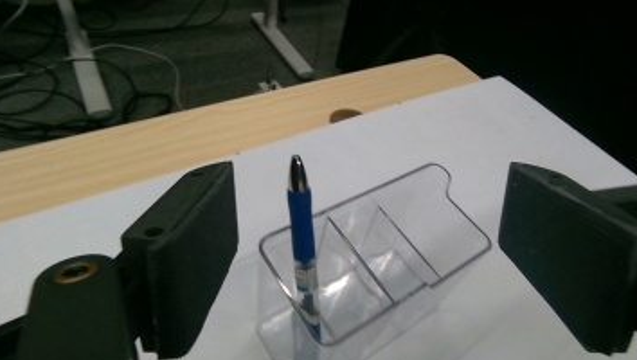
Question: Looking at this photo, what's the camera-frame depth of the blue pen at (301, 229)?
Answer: 19.1 cm

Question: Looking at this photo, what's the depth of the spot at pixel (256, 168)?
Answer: 36.0 cm

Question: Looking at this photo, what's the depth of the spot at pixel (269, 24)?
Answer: 178.6 cm

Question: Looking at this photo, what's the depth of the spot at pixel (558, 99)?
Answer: 102.6 cm

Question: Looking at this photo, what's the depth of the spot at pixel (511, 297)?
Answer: 30.3 cm

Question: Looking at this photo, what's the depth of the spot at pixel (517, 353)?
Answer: 27.3 cm

